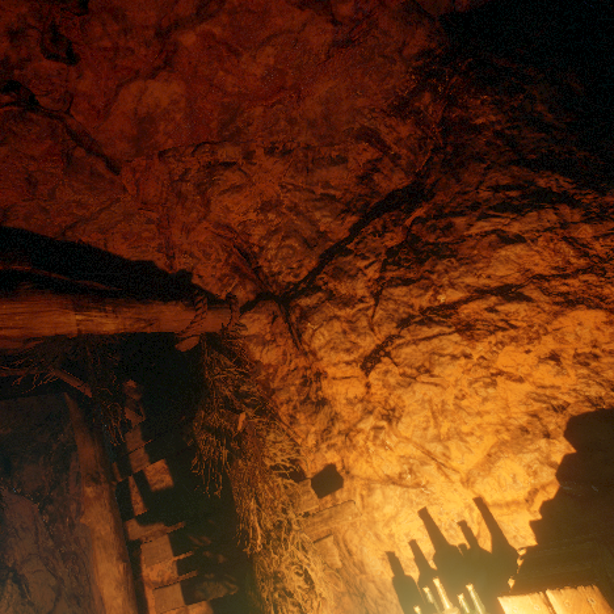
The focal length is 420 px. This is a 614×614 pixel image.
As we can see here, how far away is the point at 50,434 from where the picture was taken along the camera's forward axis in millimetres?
6823

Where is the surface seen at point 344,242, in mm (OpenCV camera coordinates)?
(345, -623, 3928)

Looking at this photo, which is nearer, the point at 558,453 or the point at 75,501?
the point at 558,453

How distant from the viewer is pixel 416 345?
375 centimetres

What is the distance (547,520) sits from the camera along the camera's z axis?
3424 millimetres

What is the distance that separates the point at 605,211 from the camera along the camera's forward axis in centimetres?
296

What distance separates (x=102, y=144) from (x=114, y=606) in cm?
505

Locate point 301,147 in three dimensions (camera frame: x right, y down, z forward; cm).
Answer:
(-5, -137, 349)

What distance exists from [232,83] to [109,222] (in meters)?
1.57

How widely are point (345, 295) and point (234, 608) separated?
3708 millimetres

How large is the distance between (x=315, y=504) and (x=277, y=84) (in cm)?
353

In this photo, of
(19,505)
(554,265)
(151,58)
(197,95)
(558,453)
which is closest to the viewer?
(151,58)

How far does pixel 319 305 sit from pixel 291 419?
4.07ft

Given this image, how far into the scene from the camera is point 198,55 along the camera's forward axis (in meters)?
2.33

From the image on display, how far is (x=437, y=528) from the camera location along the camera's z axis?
394cm

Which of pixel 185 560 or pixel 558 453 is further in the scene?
pixel 185 560

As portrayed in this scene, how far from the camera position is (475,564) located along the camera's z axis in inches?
153

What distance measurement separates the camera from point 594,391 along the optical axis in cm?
312

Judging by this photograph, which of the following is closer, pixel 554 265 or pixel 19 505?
pixel 554 265

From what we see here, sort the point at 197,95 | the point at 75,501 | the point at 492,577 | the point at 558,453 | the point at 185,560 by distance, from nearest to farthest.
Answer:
the point at 197,95 → the point at 558,453 → the point at 492,577 → the point at 185,560 → the point at 75,501

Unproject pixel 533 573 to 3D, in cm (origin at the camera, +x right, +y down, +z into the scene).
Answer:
(142, 167, 287)

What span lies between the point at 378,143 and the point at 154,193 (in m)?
1.98

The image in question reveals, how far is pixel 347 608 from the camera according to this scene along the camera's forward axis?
449 cm
